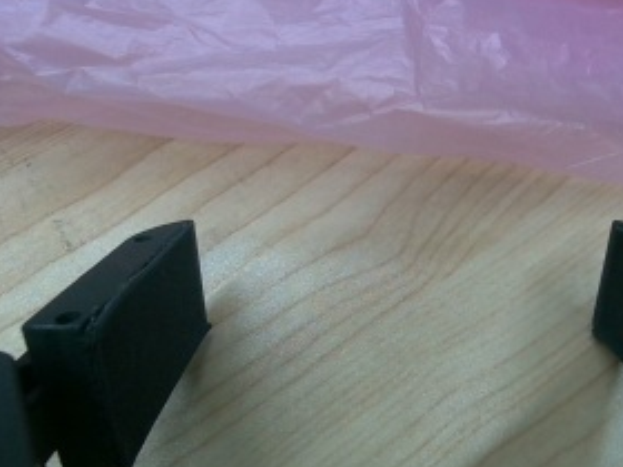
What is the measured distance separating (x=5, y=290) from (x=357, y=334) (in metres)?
0.081

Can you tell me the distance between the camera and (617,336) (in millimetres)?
91

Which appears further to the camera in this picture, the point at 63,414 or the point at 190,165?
the point at 190,165

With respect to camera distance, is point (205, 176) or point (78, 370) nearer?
point (78, 370)

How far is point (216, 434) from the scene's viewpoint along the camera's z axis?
10.0 centimetres

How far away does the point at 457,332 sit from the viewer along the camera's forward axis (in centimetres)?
10.5

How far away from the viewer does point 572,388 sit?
98mm

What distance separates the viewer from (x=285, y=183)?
12.6 centimetres

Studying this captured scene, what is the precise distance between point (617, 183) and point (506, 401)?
2.61 inches

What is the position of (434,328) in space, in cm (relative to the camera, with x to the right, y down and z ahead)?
(2.8, 2.1, 10.6)

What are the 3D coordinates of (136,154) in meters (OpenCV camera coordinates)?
(-0.046, -0.021, 0.134)

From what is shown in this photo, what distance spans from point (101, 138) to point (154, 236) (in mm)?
65

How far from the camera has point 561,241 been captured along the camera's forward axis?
0.368ft

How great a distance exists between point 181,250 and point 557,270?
84 millimetres

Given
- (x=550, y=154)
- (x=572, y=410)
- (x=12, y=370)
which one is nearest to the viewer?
(x=12, y=370)

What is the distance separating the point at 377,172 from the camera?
0.412ft

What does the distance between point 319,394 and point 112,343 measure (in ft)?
0.155

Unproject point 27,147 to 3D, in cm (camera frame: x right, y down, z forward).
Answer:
(-7.6, -2.3, 13.8)

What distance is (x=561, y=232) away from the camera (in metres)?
0.113

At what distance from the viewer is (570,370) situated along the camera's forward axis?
0.326ft

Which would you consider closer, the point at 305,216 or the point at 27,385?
the point at 27,385

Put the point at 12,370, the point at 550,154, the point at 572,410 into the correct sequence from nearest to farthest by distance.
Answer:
the point at 12,370, the point at 572,410, the point at 550,154
